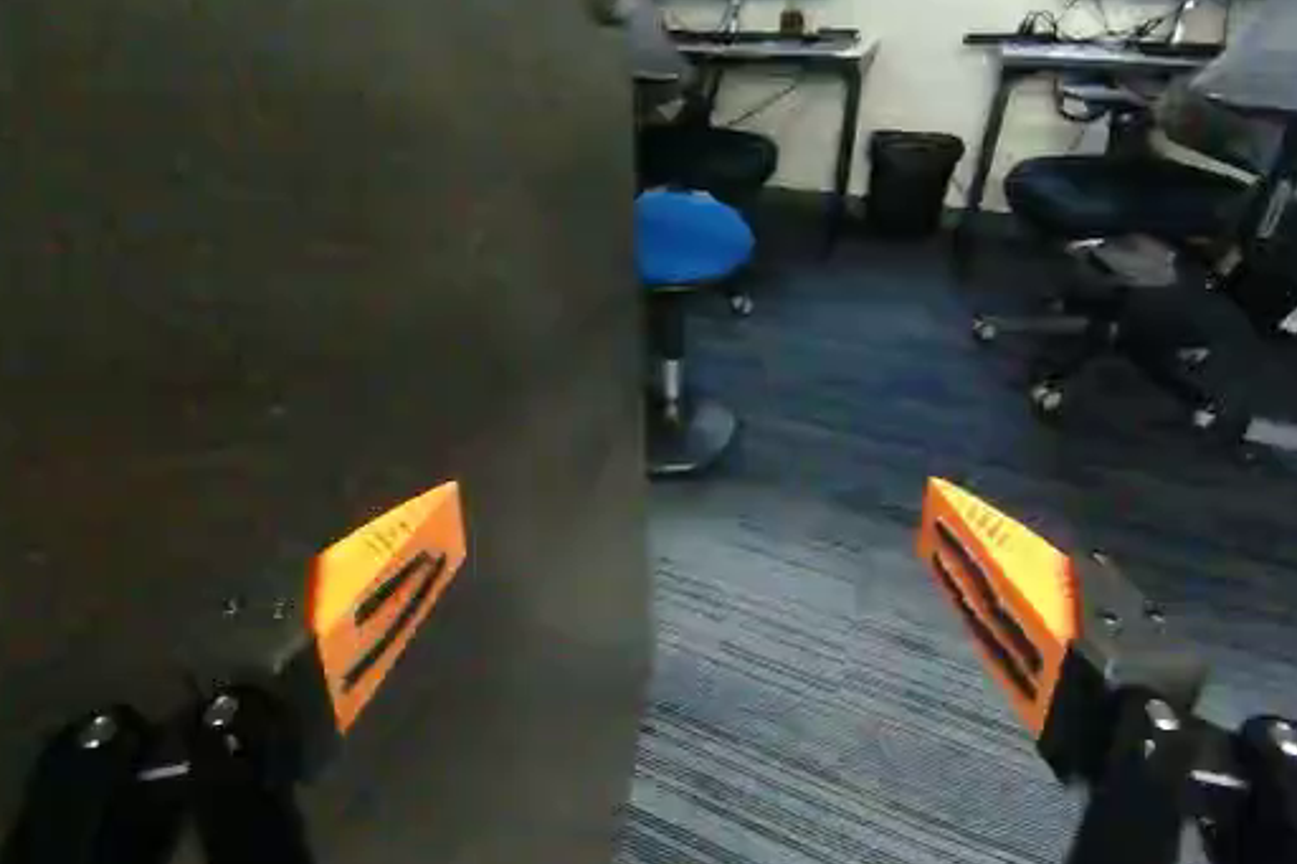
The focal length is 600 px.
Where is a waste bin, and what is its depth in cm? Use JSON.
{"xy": [913, 181], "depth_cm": 247.4}
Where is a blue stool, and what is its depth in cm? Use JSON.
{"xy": [690, 241], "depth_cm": 111.4}
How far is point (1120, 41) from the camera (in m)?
2.093
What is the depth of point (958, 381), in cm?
169.8
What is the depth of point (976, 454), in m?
1.437
